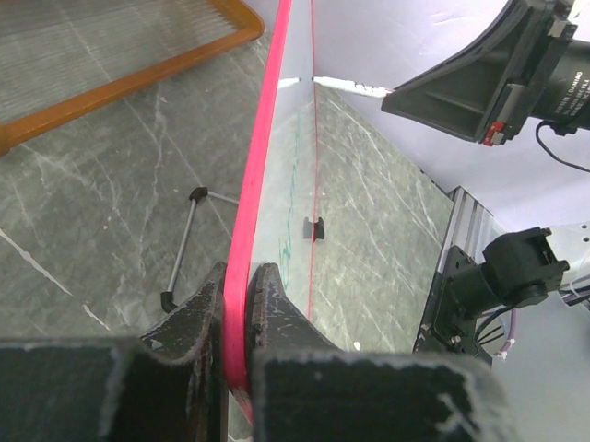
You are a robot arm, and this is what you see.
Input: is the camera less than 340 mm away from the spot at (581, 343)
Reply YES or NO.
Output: NO
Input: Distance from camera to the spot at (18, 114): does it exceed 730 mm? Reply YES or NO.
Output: NO
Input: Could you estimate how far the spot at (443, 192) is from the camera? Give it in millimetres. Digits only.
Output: 778
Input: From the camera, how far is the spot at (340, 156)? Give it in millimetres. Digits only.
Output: 650
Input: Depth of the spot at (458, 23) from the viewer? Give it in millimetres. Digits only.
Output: 669
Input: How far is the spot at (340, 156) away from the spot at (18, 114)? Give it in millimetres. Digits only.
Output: 444
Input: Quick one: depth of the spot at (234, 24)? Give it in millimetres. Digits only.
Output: 679
